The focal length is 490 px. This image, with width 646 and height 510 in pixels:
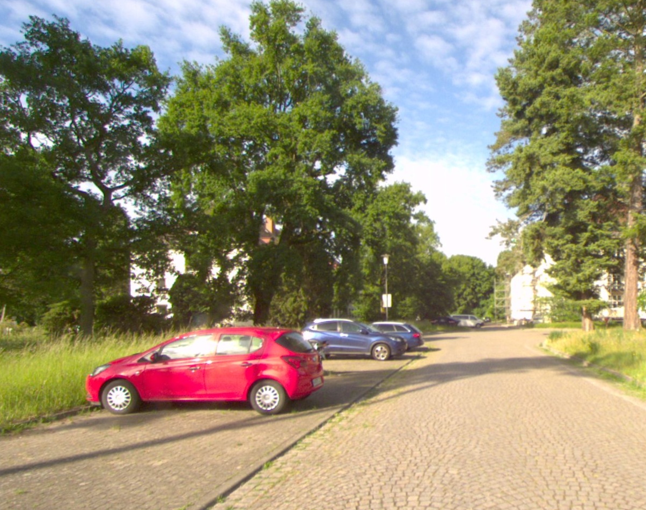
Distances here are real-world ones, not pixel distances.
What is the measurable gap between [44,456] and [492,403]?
21.7ft

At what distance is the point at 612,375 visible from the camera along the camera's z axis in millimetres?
11264

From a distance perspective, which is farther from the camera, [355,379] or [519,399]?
[355,379]

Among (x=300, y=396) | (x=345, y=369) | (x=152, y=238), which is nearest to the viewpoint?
(x=300, y=396)

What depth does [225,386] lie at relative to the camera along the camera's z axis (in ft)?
28.8

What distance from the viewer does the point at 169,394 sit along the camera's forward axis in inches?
354

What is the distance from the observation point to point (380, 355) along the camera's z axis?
1825 cm

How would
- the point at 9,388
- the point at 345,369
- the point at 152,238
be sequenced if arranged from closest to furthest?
the point at 9,388 < the point at 345,369 < the point at 152,238

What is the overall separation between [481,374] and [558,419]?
6102 mm

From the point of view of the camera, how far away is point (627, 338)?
1873 cm

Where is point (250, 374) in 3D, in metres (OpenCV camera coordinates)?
(-1.09, 1.99, 8.64)

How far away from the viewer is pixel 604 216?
2778 cm

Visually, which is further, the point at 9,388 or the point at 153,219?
the point at 153,219

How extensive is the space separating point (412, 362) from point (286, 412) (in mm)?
9837

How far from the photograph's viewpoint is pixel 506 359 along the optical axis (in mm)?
17006

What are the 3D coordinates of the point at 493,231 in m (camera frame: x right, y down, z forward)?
(12.25, -1.88, 33.78)

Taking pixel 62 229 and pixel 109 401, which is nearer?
pixel 109 401

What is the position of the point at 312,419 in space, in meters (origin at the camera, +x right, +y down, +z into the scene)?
(-0.12, 2.89, 8.77)

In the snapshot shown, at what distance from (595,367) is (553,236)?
56.6 feet

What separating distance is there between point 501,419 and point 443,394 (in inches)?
110

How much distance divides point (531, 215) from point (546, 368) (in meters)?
25.1

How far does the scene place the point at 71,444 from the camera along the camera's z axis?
313 inches

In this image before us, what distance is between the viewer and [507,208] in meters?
35.4
